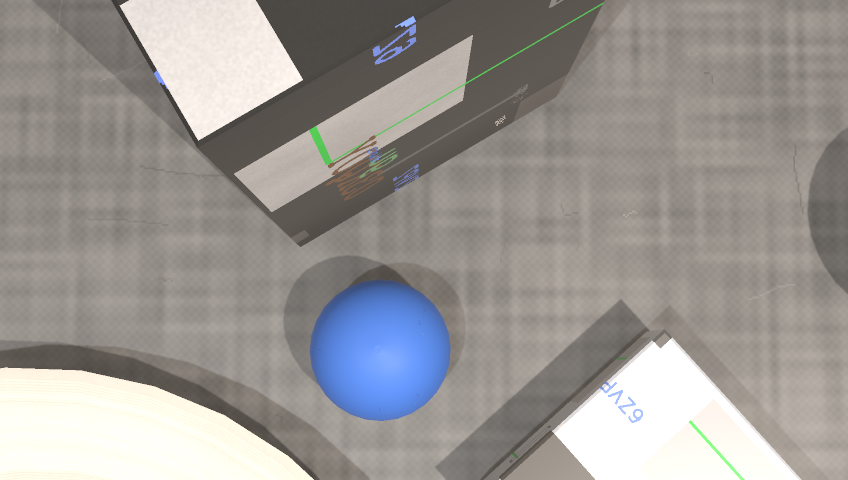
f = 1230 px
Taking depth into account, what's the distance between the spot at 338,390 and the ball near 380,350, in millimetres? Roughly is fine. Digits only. 18
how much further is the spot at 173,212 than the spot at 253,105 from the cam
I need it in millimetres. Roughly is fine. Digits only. 171
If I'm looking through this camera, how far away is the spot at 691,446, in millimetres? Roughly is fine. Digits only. 336
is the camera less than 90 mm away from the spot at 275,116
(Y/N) N
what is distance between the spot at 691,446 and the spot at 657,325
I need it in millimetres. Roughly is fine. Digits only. 45
